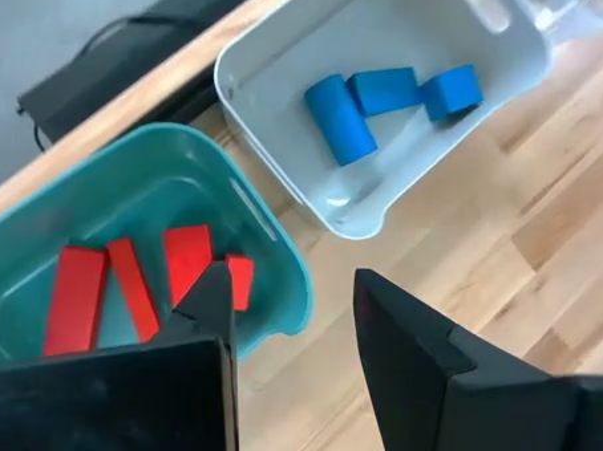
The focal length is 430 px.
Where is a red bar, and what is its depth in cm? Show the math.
Pixel: (81, 267)
Edges: (51, 299), (100, 307)
Apparent size = sqrt((100 - 51)**2 + (307 - 299)**2) = 50 px
Actual size ~ 3.1 cm
Depth = focal length * actual size / apparent size = 430 * 3.1 / 50 = 26.7 cm
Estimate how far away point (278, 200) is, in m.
0.323
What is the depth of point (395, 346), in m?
0.077
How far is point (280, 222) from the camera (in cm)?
32.4
